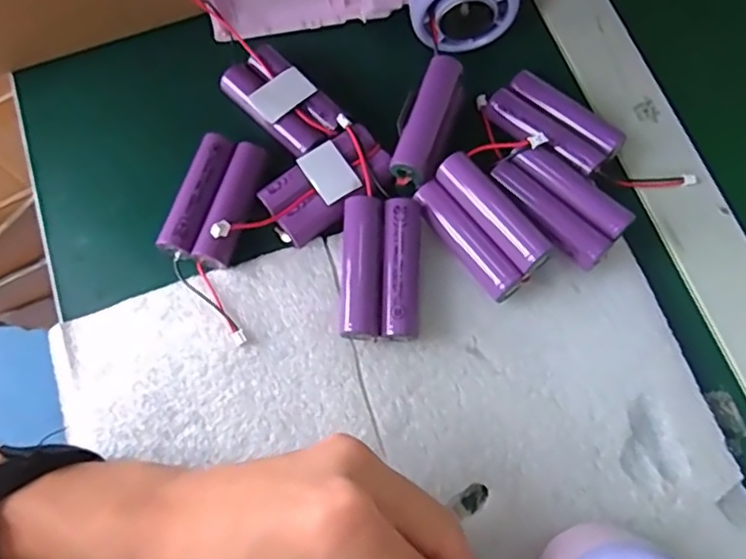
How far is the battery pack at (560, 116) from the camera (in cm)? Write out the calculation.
Edges: (499, 88), (608, 158)
Real span ≈ 6.8 cm
Apparent span = √((608 - 499)² + (158 - 88)²) = 130 px
Focal length ≈ 630 px
Depth = focal length · real span / apparent span = 630 · 6.8 / 130 = 33.0 cm
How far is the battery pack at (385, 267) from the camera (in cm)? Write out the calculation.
Edges: (375, 197), (370, 337)
Real span ≈ 6.6 cm
Apparent span = √((375 - 370)² + (337 - 197)²) = 140 px
Depth = focal length · real span / apparent span = 630 · 6.6 / 140 = 29.7 cm
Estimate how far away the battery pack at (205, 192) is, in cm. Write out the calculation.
Edges: (246, 141), (198, 260)
Real span ≈ 6.4 cm
Apparent span = √((246 - 198)² + (260 - 141)²) = 128 px
Depth = focal length · real span / apparent span = 630 · 6.4 / 128 = 31.5 cm
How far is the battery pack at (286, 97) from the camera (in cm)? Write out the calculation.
Edges: (235, 64), (321, 142)
Real span ≈ 6.2 cm
Apparent span = √((321 - 235)² + (142 - 64)²) = 116 px
Depth = focal length · real span / apparent span = 630 · 6.2 / 116 = 33.7 cm
